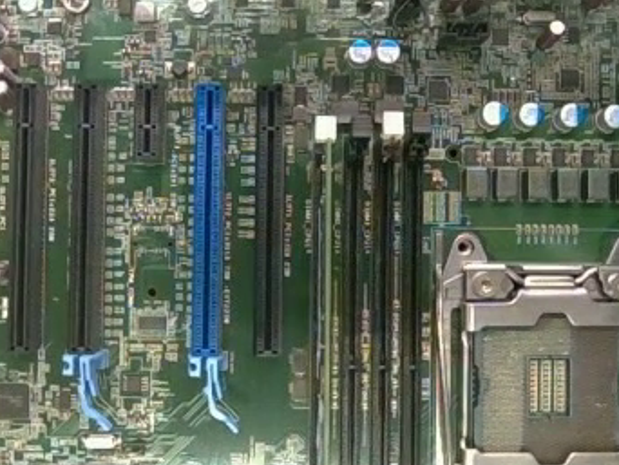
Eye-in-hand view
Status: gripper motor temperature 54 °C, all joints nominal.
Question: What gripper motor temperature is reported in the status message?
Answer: The reported gripper motor temperature is 54 °C.

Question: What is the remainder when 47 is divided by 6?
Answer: The remainder is 5.

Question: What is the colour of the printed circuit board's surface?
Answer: The surface of the circuit board is green.

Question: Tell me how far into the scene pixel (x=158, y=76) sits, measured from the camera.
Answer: ~0.245 metres

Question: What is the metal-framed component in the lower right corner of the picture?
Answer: A CPU socket

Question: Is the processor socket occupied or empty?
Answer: The processor socket is empty.

